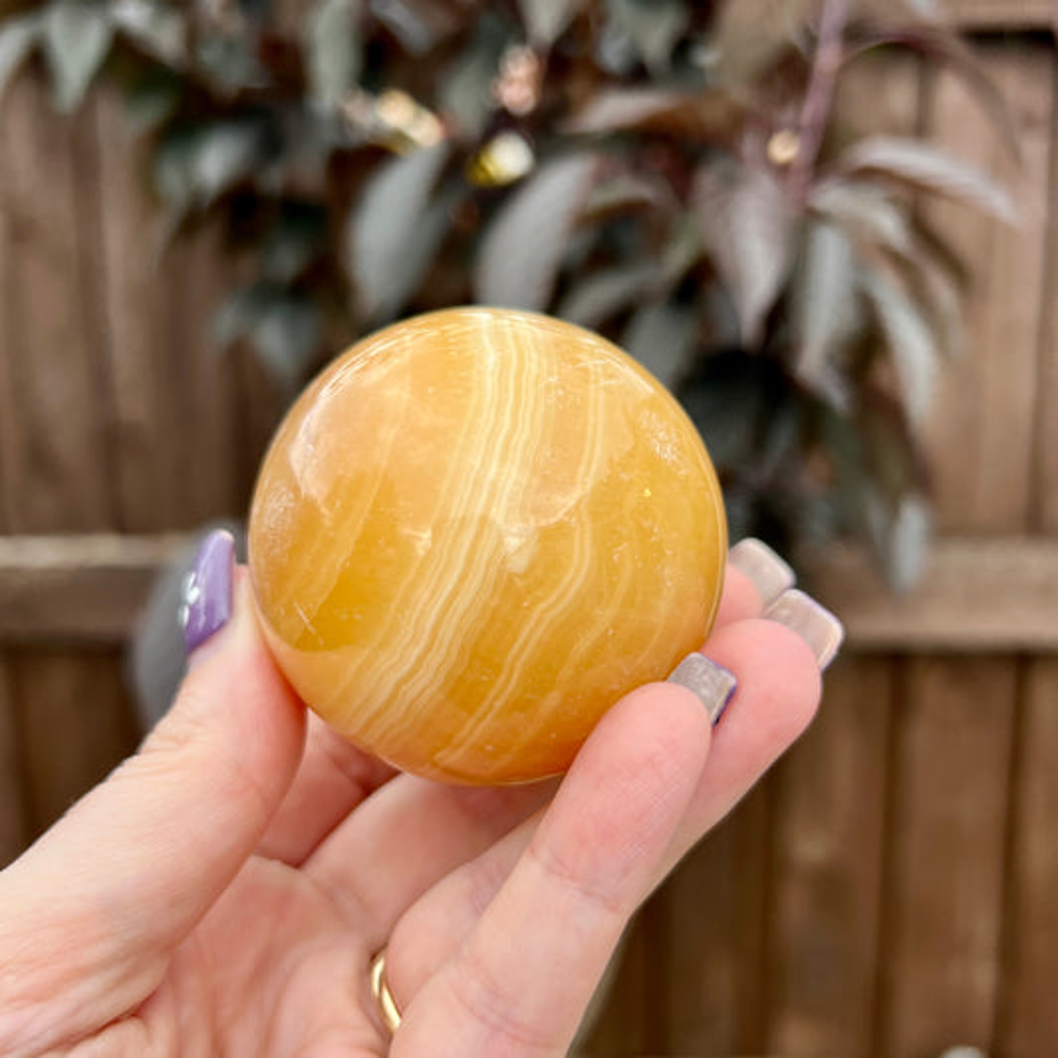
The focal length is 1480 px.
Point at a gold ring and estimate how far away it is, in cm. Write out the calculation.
Position in the image: (384, 993)
Edges: (376, 955), (392, 1033)
Size in the image = sqrt((392 - 376)**2 + (1033 - 955)**2) = 80 px
Real size ~ 1.2 cm
Distance from the camera = focal length * real size / size in the image = 1480 * 1.2 / 80 = 22.2 cm
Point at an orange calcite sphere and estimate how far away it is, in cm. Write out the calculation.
Position in the image: (485, 542)
Edges: (298, 689), (667, 392)
Size in the image = sqrt((667 - 298)**2 + (689 - 392)**2) = 474 px
Real size ~ 6.5 cm
Distance from the camera = focal length * real size / size in the image = 1480 * 6.5 / 474 = 20.3 cm
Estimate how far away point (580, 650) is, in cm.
20.0
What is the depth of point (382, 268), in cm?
30.8
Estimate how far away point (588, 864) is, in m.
0.196
